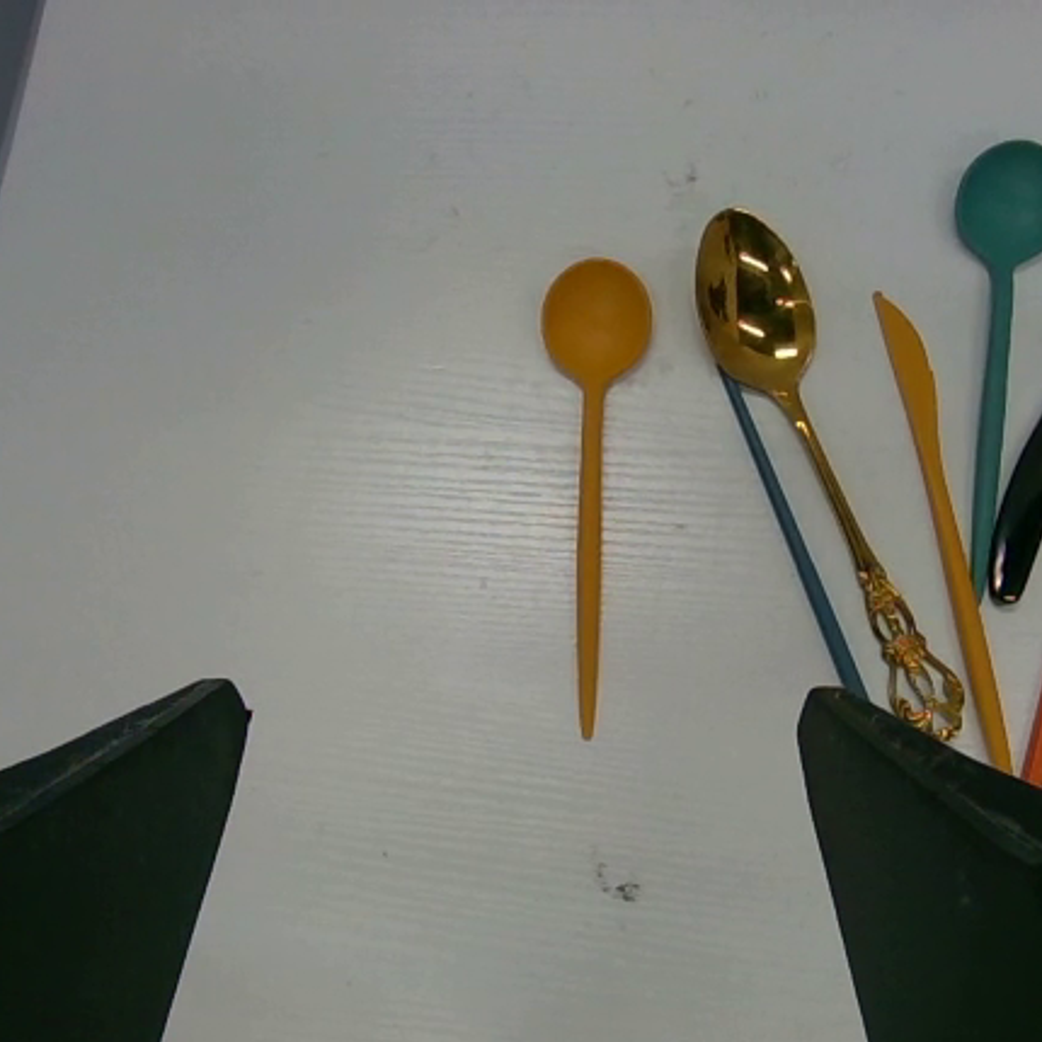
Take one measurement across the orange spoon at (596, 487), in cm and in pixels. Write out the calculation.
True span ≈ 17.1 cm
Endpoints: (596, 260), (596, 723)
Span in the image = 723 - 260 = 463 px
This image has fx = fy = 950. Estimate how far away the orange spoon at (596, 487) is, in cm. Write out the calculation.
Depth = focal length × true span / span in the image = 950 × 17.1 / 463 = 35.1 cm
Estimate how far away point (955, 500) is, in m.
0.34
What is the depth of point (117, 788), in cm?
10.9
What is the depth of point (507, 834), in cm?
33.1
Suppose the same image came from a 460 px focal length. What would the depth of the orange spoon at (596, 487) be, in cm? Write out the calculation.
Depth = focal length × true span / span in the image = 460 × 17.1 / 463 = 17.0 cm
